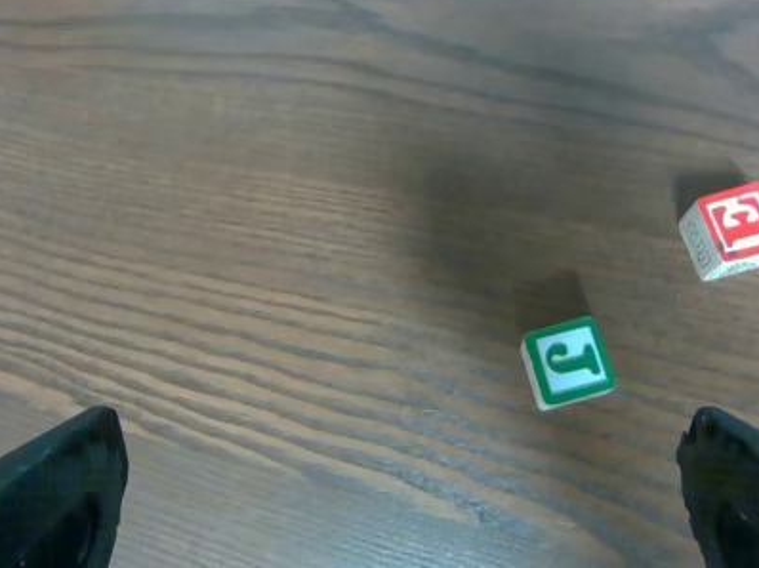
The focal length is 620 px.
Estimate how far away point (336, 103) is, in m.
0.340
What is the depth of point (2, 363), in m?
0.317
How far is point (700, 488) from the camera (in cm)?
8.8
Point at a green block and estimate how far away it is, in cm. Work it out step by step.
Location: (569, 366)
Endpoints: (557, 324), (578, 401)
Span in pixels = √((578 - 557)² + (401 - 324)²) = 80 px
Physical span ≈ 3.1 cm
Distance = focal length × physical span / span in pixels = 620 × 3.1 / 80 = 24.0 cm
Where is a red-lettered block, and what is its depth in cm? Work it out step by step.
Location: (733, 225)
Endpoints: (718, 192), (750, 268)
Span in pixels = √((750 - 718)² + (268 - 192)²) = 82 px
Physical span ≈ 3.4 cm
Distance = focal length × physical span / span in pixels = 620 × 3.4 / 82 = 25.7 cm
